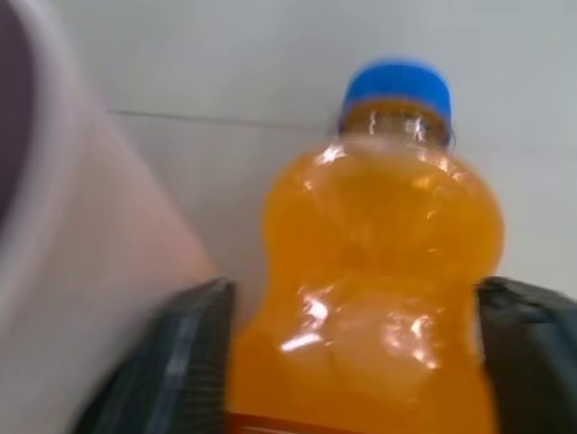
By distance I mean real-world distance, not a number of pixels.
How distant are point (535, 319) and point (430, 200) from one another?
4.0cm

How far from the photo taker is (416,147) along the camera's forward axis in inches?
4.54

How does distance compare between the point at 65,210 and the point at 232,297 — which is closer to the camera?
the point at 65,210

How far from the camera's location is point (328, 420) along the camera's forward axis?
87mm

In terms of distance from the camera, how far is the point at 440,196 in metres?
0.109

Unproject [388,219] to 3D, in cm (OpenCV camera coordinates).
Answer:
(2.1, 0.1, 10.8)

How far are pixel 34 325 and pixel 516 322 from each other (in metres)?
0.068

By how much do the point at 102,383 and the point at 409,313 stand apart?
0.060 metres

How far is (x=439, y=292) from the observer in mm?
103

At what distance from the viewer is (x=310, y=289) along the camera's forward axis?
107 millimetres

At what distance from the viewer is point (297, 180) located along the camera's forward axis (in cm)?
11.7

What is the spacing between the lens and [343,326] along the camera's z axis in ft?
0.322

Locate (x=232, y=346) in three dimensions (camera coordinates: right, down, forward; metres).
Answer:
(-0.011, 0.025, 0.098)

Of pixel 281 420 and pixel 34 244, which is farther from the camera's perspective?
pixel 281 420

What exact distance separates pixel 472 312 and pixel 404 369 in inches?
0.83

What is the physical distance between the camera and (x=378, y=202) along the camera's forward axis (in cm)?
10.9

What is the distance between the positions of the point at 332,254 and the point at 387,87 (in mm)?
46

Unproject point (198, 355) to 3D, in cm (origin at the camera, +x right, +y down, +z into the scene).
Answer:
(-1.3, 2.0, 7.2)

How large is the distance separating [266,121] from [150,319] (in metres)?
0.094

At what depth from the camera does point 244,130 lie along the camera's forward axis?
0.164 metres
